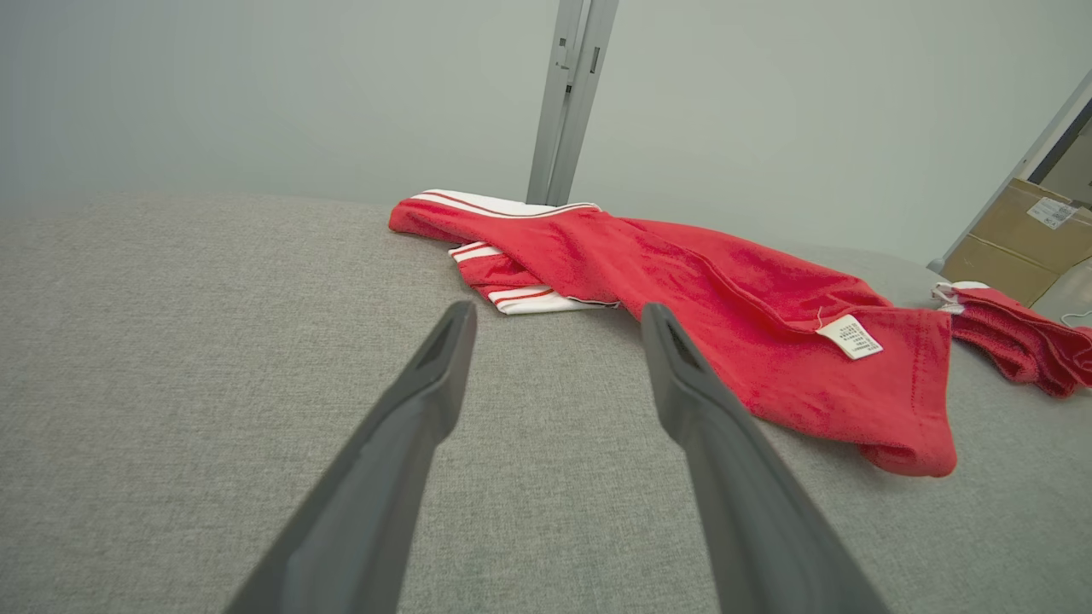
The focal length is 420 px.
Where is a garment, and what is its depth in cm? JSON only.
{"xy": [577, 258], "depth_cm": 29.9}
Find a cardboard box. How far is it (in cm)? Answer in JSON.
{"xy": [1010, 252], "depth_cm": 99.8}
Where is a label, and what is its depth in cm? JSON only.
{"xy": [843, 331], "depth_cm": 26.2}
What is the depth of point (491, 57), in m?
0.587
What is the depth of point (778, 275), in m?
0.308
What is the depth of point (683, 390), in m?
0.078
